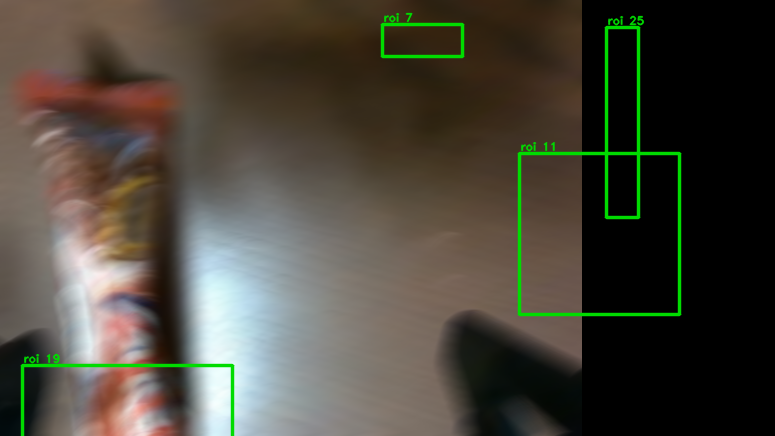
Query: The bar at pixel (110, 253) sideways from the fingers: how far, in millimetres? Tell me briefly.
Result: Around 42 millimetres left.
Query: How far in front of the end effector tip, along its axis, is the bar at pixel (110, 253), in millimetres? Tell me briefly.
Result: Approx. 42 millimetres.
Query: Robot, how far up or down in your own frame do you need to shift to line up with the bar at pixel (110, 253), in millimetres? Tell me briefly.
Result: About 5 millimetres up.
